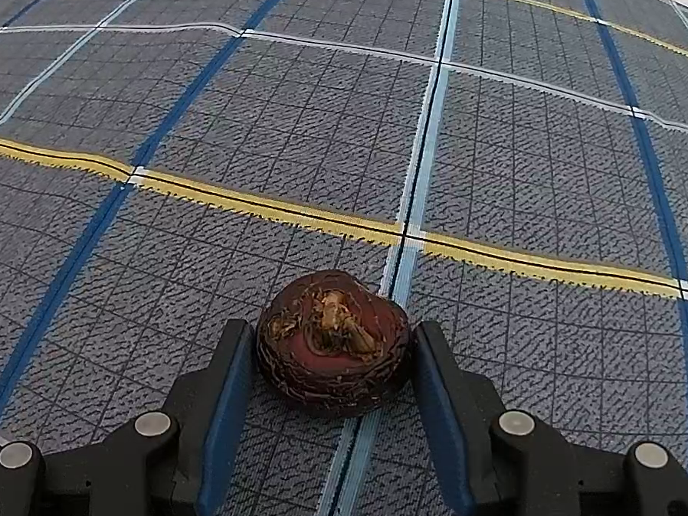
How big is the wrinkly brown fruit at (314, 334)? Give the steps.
Physical span ~ 3.8 cm
Edges: (268, 305), (399, 388)
Span in pixels = sqrt((399 - 268)**2 + (388 - 305)**2) = 155 px
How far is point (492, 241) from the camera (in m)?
0.15
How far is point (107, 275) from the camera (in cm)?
14.0
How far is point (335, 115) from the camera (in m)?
0.19
